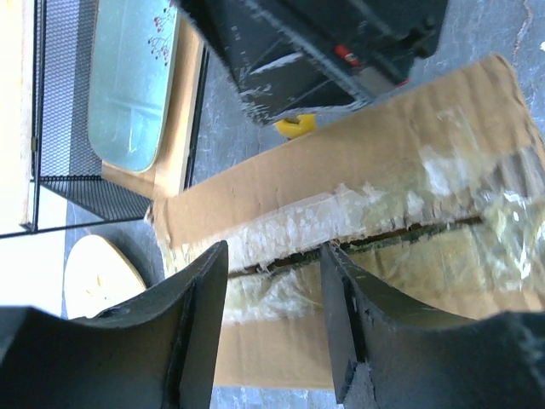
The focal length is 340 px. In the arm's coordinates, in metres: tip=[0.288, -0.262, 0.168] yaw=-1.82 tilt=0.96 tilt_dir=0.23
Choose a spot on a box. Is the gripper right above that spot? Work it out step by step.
Box: at (415, 162)
Going straight down, the gripper lands at: (291, 242)
Gap right in the picture ≈ 0.055 m
Gap up in the picture ≈ 0.037 m
Picture right, in the arm's axes = (cos(yaw), sin(yaw)) = (cos(-1.82), sin(-1.82)) = (-0.247, -0.969)
Picture up, in the arm's axes = (-sin(yaw), cos(yaw)) = (0.969, -0.247)
Move = gap right × picture right + gap up × picture up = 0.055 × (-0.247, -0.969) + 0.037 × (0.969, -0.247) = (0.022, -0.062) m
Goal = tip + move = (0.288, -0.262) + (0.022, -0.062) = (0.310, -0.324) m
Distance to move = √(0.022² + (-0.062)²) = 0.066 m
Lined up (within 0.02 m)? 0.066 ≥ 0.02, so no
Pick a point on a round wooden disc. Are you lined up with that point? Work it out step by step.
Round wooden disc: at (100, 279)
Going straight down, the gripper lands at: (291, 242)
Gap right in the picture ≈ -0.398 m
Gap up in the picture ≈ -0.111 m
Picture right, in the arm's axes = (cos(yaw), sin(yaw)) = (cos(-1.82), sin(-1.82)) = (-0.247, -0.969)
Picture up, in the arm's axes = (-sin(yaw), cos(yaw)) = (0.969, -0.247)
Move = gap right × picture right + gap up × picture up = -0.398 × (-0.247, -0.969) + (-0.111) × (0.969, -0.247) = (-0.009, 0.413) m
Goal = tip + move = (0.288, -0.262) + (-0.009, 0.413) = (0.279, 0.151) m
Distance to move = √((-0.009)² + 0.413²) = 0.413 m
Lined up (within 0.02 m)? 0.413 ≥ 0.02, so no
